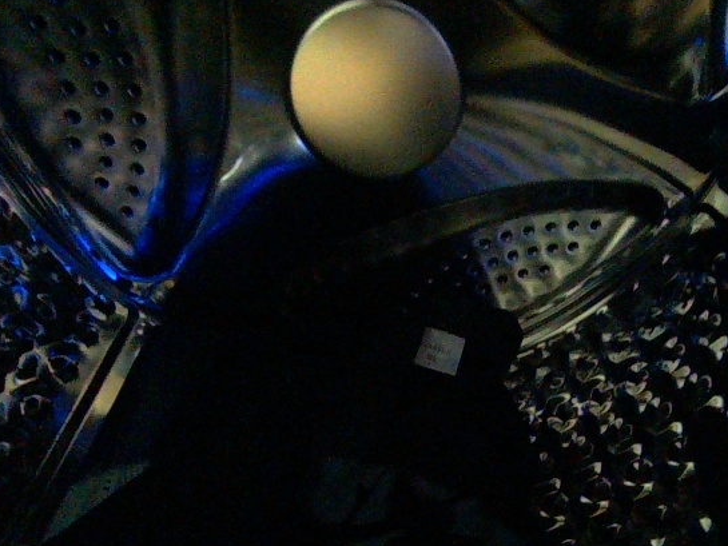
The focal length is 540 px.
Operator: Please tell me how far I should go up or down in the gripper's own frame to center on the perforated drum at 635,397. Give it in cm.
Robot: down by 17.3cm
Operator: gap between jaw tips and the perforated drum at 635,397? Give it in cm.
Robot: 32.2cm
